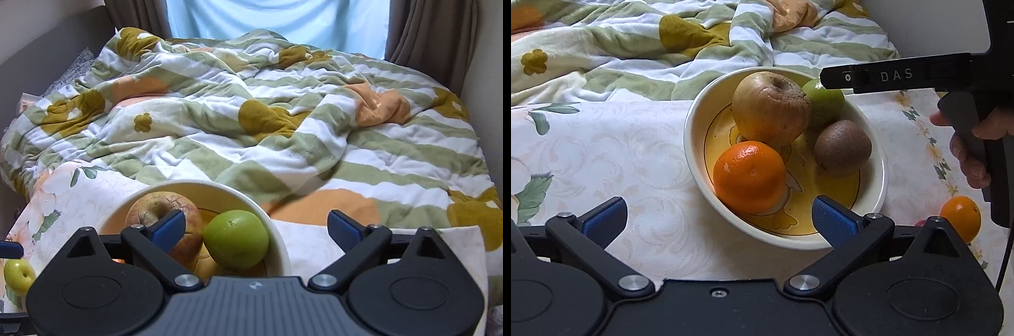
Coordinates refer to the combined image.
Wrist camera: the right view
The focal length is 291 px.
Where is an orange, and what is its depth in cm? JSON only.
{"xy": [750, 176], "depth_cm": 20.5}
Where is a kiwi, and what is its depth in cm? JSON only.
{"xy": [843, 147], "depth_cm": 24.4}
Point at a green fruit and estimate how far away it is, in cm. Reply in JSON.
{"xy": [826, 106], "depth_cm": 26.9}
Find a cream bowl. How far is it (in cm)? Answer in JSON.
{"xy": [696, 157], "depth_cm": 22.9}
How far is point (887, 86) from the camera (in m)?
0.171
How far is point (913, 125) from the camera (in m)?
0.341
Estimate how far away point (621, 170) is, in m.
0.246
